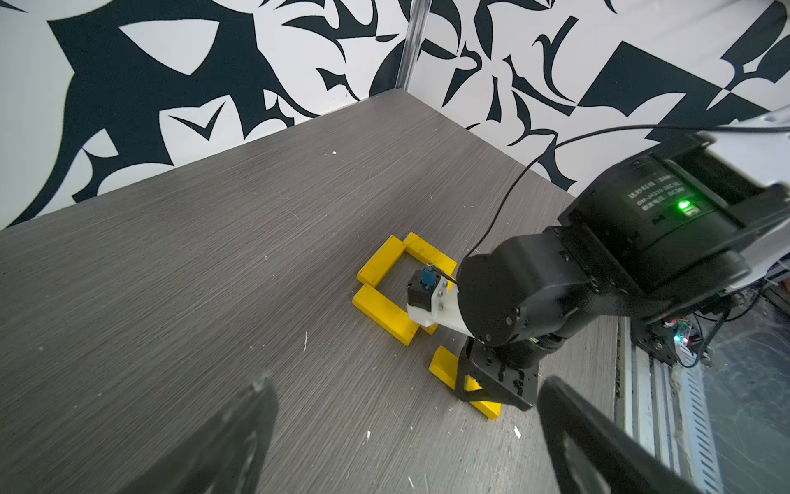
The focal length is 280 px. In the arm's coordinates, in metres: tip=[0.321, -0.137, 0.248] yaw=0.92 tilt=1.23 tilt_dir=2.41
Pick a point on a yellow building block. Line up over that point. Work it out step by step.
Yellow building block: pixel (371, 302)
Spot straight below the gripper: (344, 469)
Offset right in the image ≈ 0.012 m
Offset up in the image ≈ 0.159 m
Image right, in the arm's axes = (cos(yaw), sin(yaw)) = (cos(0.92), sin(0.92)) = (0.606, 0.796)
Image up, in the arm's axes = (-sin(yaw), cos(yaw)) = (-0.796, 0.606)
Move = offset right × image right + offset up × image up = 0.012 × (0.606, 0.796) + 0.159 × (-0.796, 0.606) = (-0.119, 0.106) m
New position = tip + move = (0.321, -0.137) + (-0.119, 0.106) = (0.202, -0.031) m
Length of the move = √((-0.119)² + 0.106²) = 0.159 m
Already lined up (within 0.02 m)? 0.159 ≥ 0.02, so no
